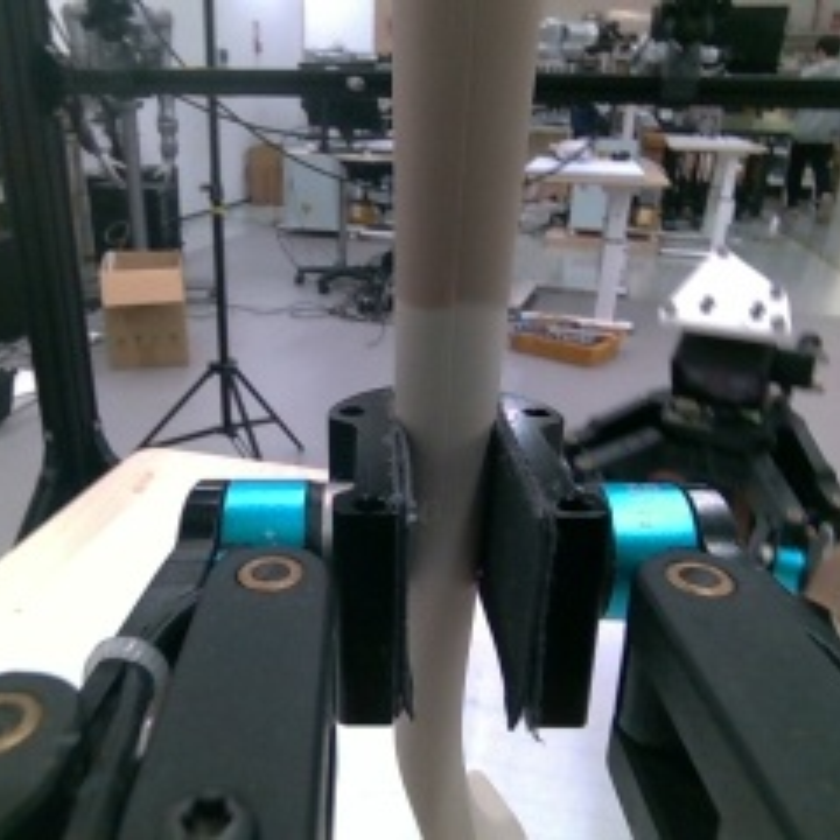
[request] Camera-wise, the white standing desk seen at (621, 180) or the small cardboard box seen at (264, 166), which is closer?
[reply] the white standing desk
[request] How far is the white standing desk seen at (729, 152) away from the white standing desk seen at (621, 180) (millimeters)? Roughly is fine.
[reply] 2420 mm
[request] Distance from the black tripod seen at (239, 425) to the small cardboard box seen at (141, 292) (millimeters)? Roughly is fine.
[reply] 980 mm
